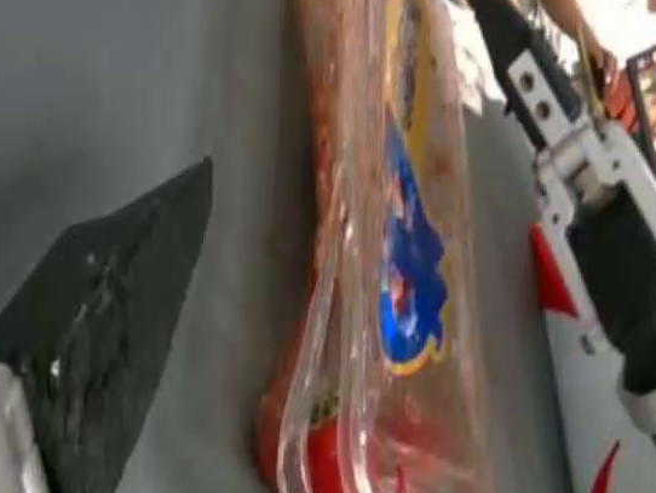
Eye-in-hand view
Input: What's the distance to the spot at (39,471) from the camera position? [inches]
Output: 3.1
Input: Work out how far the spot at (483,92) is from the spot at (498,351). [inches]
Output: 5.6
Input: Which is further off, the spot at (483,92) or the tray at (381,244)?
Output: spot at (483,92)
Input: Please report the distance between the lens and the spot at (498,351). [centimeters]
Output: 32.6
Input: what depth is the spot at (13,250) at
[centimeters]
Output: 12.1
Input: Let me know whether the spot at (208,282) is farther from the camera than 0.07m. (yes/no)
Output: yes
